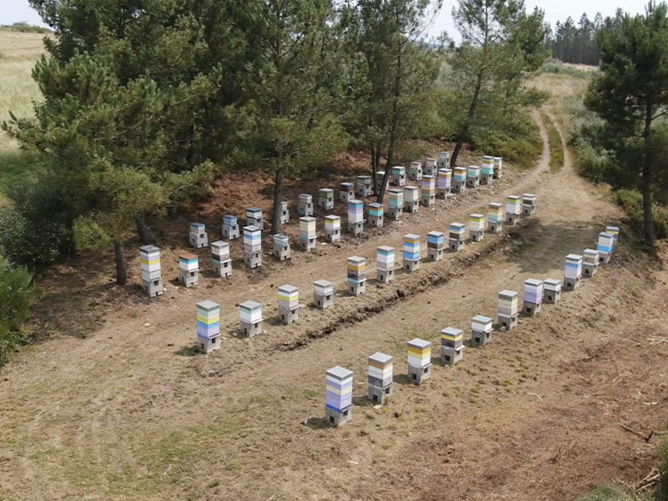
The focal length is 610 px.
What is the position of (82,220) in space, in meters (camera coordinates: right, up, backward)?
(-4.95, 0.60, -12.39)

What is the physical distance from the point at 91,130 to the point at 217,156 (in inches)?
190

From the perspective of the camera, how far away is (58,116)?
37.1 feet

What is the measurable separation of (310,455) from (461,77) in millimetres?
20108

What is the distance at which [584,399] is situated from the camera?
10437 mm

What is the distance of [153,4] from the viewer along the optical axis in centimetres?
1377

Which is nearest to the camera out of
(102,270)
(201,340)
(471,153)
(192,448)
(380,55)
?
(192,448)

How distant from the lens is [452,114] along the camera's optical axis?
80.9 ft

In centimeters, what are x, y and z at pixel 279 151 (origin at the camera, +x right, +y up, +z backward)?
(-143, 264, -1634)

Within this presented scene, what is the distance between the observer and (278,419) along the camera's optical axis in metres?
9.45

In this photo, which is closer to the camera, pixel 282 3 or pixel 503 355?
pixel 503 355

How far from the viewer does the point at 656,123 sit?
1939cm

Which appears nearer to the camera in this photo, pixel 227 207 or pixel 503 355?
pixel 503 355

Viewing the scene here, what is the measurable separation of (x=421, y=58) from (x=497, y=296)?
27.7 ft

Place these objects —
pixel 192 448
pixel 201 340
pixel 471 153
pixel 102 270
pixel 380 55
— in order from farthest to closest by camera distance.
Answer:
pixel 471 153, pixel 380 55, pixel 102 270, pixel 201 340, pixel 192 448

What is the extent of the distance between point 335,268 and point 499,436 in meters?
7.59

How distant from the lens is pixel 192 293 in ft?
46.3

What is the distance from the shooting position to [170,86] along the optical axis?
13.9m

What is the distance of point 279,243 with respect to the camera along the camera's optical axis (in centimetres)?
1593

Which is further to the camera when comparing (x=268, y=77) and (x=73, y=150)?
(x=268, y=77)

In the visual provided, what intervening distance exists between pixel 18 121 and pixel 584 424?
439 inches

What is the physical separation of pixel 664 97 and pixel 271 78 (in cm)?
1126

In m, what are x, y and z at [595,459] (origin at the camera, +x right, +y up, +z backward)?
(3.65, -2.92, -8.32)
